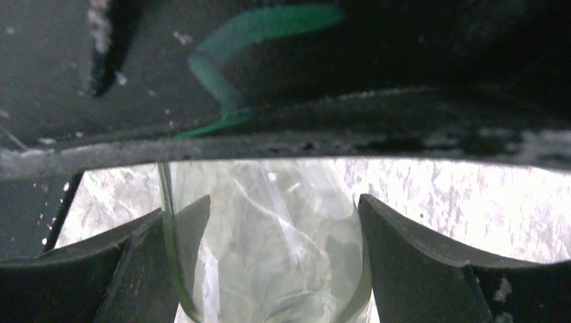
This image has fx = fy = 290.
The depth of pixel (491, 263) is 5 cm.
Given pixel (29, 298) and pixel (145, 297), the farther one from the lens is pixel (145, 297).
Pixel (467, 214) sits 27 cm from the camera.
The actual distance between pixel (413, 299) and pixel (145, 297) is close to 8 cm.
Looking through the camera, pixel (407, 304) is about 8 cm away.
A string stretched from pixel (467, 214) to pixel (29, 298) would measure 30 cm.
